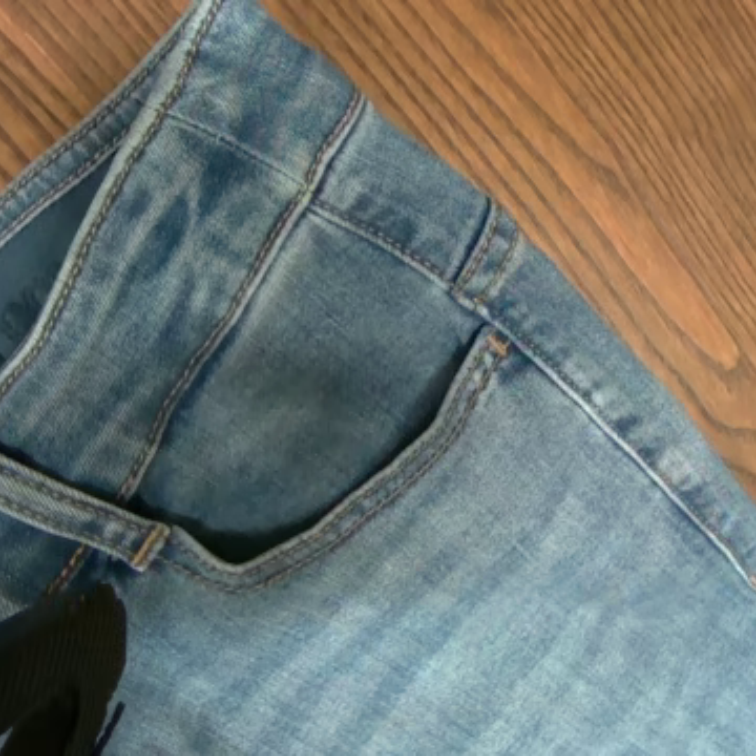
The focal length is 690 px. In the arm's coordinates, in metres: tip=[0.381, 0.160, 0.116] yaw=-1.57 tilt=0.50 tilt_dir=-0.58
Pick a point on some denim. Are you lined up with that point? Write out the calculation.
Denim: at (236, 387)
Going straight down, the gripper lands at: (334, 469)
Error right in the image ≈ -0.029 m
Error up in the image ≈ 0.026 m
Image right, in the arm's axes = (cos(yaw), sin(yaw)) = (cos(-1.57), sin(-1.57)) = (0.001, -1.000)
Image up, in the arm's axes = (-sin(yaw), cos(yaw)) = (1.000, 0.001)
Move = error right * image right + error up * image up = -0.029 * (0.001, -1.000) + 0.026 * (1.000, 0.001) = (0.026, 0.029) m
New position = tip + move = (0.381, 0.160) + (0.026, 0.029) = (0.407, 0.189) m
Distance to move = sqrt(0.026^2 + 0.029^2) = 0.039 m
Lined up (within 0.02 m)? 0.039 >= 0.02, so no
